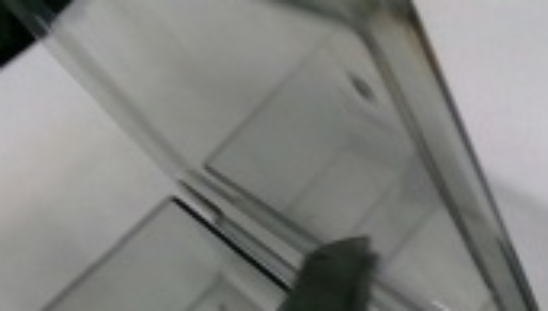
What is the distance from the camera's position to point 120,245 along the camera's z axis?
0.257 metres

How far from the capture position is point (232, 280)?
0.936ft

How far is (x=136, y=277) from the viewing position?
26.4 cm

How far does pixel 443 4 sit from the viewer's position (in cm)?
35.6

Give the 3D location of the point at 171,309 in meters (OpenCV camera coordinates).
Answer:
(-0.040, 0.061, 0.281)

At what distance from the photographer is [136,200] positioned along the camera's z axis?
356 millimetres

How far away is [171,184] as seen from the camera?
0.351 meters

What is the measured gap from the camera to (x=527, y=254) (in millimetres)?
228

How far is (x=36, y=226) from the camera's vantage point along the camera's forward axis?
0.378 metres

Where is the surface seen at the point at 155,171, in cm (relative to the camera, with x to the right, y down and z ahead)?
(-5.7, 0.9, 36.6)

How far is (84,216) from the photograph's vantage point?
14.36 inches

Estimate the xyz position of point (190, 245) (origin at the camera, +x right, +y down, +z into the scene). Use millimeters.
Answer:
(-31, 35, 274)
